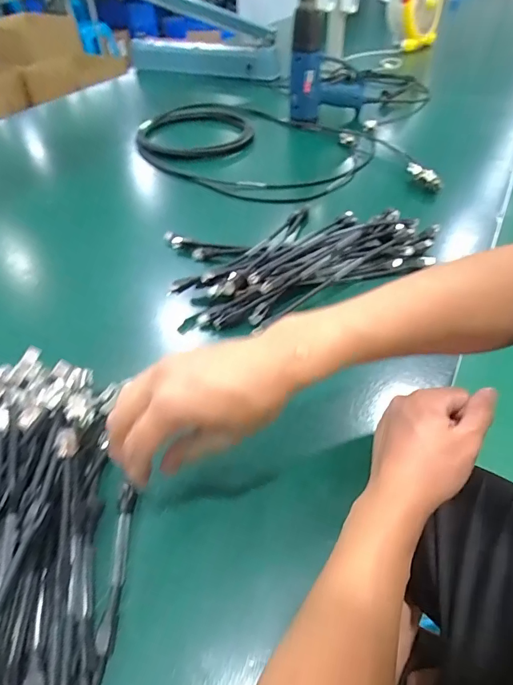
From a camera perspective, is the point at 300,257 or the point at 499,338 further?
the point at 300,257

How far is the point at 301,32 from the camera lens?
35.25 inches

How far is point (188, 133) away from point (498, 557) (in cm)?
113.3

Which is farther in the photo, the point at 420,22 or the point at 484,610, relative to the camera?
the point at 420,22

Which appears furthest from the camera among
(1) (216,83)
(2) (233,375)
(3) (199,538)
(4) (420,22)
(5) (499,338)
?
(4) (420,22)

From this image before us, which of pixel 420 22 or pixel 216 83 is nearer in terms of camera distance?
pixel 216 83

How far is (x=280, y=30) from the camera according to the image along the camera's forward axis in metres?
1.311

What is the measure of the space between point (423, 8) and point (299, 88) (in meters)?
1.053

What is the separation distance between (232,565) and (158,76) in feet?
5.358

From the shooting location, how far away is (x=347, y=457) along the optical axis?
402 mm

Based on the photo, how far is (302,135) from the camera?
3.370 feet

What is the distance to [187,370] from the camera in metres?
0.288

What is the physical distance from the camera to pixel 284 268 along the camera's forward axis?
1.857 feet

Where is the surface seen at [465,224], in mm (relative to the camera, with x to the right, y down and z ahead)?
(714, -400, 1401)

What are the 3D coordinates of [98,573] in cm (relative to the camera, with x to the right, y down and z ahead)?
(-12.2, 17.9, 33.1)

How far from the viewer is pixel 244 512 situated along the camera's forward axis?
37.0cm

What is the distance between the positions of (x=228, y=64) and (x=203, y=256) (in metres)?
1.026

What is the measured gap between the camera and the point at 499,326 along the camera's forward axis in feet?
1.041

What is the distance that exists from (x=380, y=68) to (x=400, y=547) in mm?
1533

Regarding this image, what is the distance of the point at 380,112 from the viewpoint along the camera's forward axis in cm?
106.4

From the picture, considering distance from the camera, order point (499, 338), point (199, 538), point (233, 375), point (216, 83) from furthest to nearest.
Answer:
point (216, 83) > point (199, 538) > point (499, 338) > point (233, 375)

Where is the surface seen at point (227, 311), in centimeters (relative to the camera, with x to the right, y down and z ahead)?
(-3.6, -3.8, 52.7)

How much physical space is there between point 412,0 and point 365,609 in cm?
186.7
